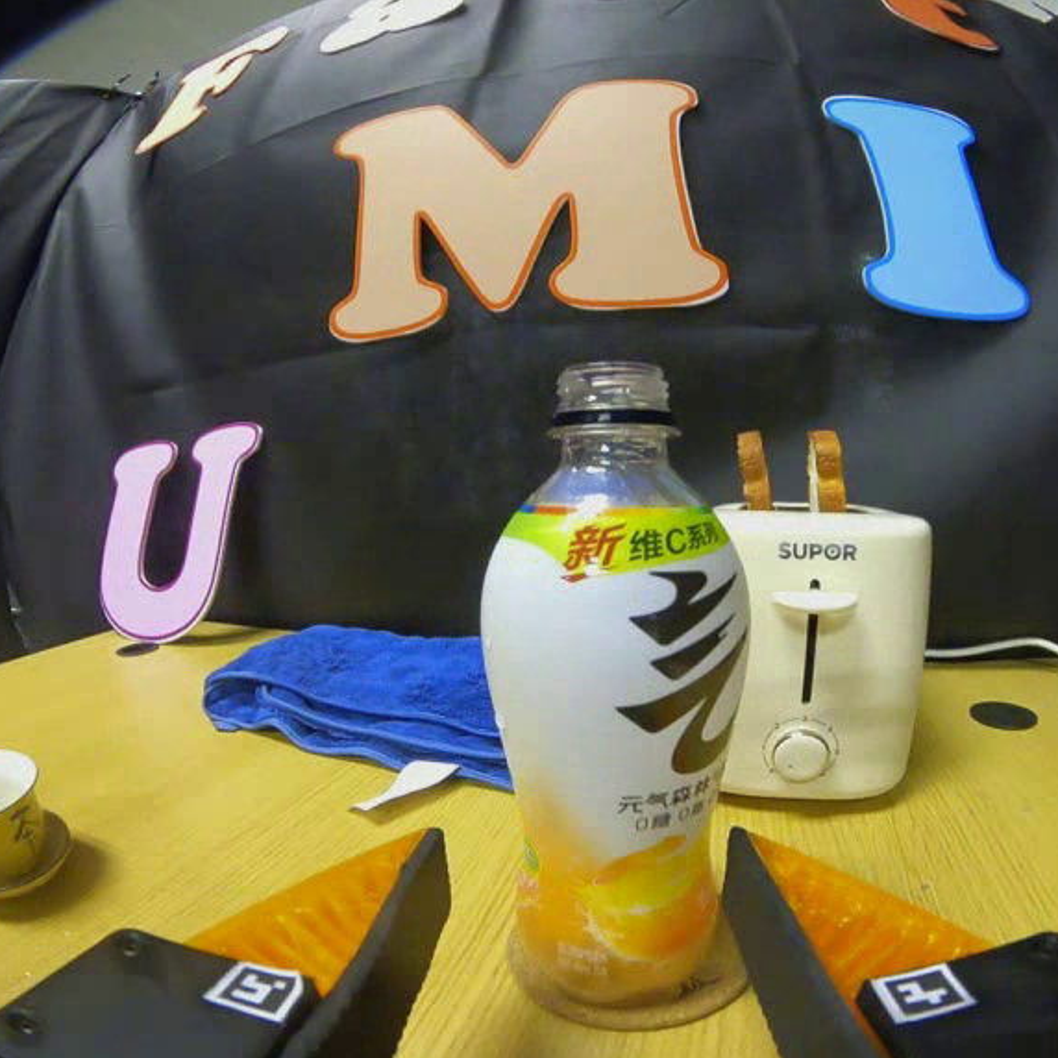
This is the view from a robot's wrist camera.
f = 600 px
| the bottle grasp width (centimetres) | 5.6 |
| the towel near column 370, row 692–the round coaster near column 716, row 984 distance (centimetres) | 33.5 |
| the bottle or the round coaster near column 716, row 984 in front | bottle |
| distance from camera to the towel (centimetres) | 41.4 |
